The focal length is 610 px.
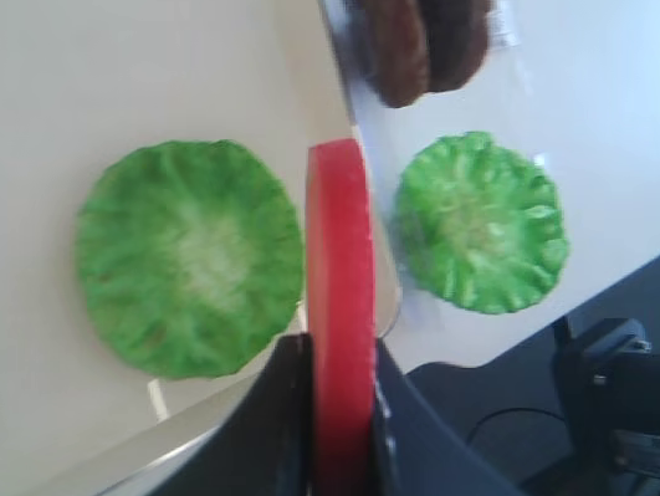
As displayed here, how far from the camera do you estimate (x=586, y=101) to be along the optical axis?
0.529 meters

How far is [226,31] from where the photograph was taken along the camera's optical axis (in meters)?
0.342

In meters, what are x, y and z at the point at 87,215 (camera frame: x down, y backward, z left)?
(-0.015, -0.280, 0.111)

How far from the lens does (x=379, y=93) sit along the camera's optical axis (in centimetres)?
36.3

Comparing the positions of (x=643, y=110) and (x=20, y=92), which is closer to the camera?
(x=20, y=92)

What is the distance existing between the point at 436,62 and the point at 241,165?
0.406 ft

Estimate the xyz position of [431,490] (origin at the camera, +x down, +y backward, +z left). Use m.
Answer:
(0.027, -0.069, -0.011)

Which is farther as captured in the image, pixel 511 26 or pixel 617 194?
pixel 617 194

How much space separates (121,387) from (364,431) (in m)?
0.244

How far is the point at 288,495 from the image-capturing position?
7.3 centimetres

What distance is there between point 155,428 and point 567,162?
38.5cm

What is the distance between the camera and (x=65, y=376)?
0.290 metres

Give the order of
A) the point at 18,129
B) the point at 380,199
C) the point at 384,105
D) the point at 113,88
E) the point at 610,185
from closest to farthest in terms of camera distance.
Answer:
the point at 18,129
the point at 113,88
the point at 384,105
the point at 380,199
the point at 610,185

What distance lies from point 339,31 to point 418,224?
132 millimetres

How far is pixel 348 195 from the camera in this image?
93mm

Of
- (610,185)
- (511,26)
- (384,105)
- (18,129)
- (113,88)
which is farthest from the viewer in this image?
(610,185)

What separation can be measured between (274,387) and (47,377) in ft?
0.755

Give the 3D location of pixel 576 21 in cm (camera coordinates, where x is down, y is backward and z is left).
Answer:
(-19.6, -52.6, -21.3)

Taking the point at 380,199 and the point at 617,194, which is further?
the point at 617,194

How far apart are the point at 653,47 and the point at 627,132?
0.330 ft

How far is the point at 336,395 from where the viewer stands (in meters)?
0.086

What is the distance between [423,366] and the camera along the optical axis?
0.436 metres

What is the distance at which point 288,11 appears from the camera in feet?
1.180
